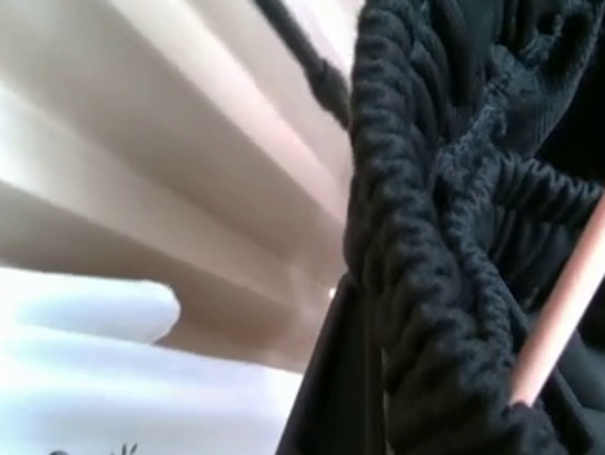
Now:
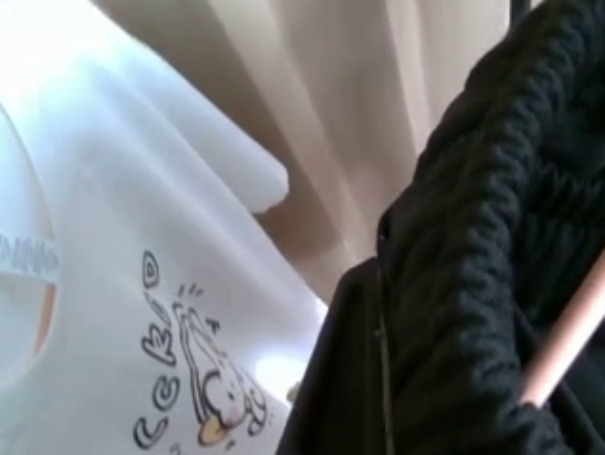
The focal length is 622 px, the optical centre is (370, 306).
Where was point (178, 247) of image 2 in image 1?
[90, 425]
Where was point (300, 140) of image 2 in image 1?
[179, 239]
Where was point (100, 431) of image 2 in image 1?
out of view
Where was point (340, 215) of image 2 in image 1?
[259, 278]
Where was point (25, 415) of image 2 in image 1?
out of view
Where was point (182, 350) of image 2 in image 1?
out of view
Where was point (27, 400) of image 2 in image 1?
out of view
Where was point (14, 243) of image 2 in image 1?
out of view
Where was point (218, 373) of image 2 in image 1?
out of view
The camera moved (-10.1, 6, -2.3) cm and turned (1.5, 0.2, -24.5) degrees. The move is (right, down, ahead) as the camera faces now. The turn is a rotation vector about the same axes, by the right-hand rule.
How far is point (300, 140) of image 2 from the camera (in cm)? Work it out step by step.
In image 1: (179, 239)
Lens distortion: small
Without the rotation = (179, 239) rotated by (-1.5, -0.2, 24.5) degrees = (219, 182)
Disparity in x = 219 − 300 = -81 px
Pixels from centre = 219 − 370 = -151 px
Depth = (focal length × move right − pixels from centre × move ahead) / disparity = (622 × (-10.1) − (-151) × (-2.3)) / (-81) = (-6282.2 − 347.3) / (-81) = -6629.5 / (-81) = 81.8 cm
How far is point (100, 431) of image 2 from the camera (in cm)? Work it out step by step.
In image 1: out of view, so can't triangulate
Estimated depth ≈ 42.8 cm
